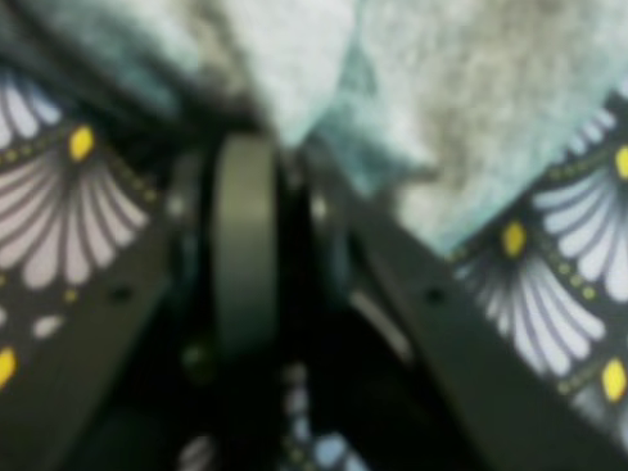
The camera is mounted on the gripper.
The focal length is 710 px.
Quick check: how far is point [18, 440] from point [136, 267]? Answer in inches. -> 1.2
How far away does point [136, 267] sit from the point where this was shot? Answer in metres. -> 0.086
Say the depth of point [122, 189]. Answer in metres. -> 0.114
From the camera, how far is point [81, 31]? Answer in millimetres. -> 108
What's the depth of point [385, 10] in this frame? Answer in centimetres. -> 12.0
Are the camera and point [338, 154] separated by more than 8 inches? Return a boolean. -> False
